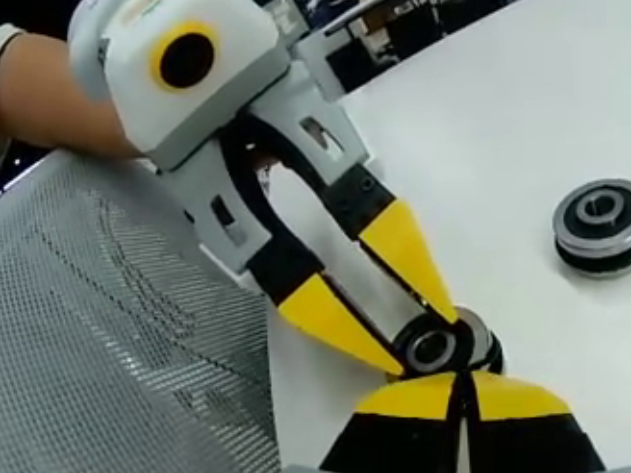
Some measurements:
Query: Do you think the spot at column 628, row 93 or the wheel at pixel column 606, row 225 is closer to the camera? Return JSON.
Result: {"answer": "wheel at pixel column 606, row 225"}
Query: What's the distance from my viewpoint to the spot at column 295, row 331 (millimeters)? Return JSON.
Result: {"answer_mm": 230}
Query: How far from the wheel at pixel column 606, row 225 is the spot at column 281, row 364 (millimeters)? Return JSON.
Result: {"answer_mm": 173}
